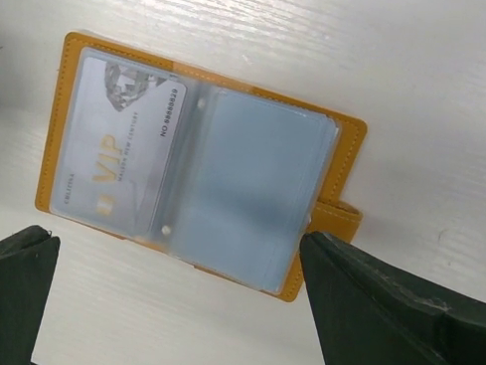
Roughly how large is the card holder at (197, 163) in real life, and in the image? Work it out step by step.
True size ≈ 17.7 cm
Edges: (50, 123), (359, 221)
Apparent size = √((359 - 50)² + (221 - 123)²) = 324 px
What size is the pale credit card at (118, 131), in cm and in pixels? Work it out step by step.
True size ≈ 9.2 cm
Edges: (94, 225), (136, 63)
Apparent size = √((136 - 94)² + (225 - 63)²) = 167 px
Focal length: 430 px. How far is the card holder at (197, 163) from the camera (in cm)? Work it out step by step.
Distance from the camera = focal length · true size / apparent size = 430 · 17.7 / 324 = 23.5 cm
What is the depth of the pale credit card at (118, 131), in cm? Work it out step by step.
Distance from the camera = focal length · true size / apparent size = 430 · 9.2 / 167 = 23.7 cm
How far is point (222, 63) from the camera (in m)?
0.22
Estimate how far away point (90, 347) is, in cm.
28.2
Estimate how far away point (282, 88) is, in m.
0.22
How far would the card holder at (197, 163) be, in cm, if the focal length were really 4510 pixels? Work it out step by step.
Distance from the camera = focal length · true size / apparent size = 4510 · 17.7 / 324 = 246.4 cm
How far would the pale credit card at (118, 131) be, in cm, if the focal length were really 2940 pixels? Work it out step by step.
Distance from the camera = focal length · true size / apparent size = 2940 · 9.2 / 167 = 162.0 cm
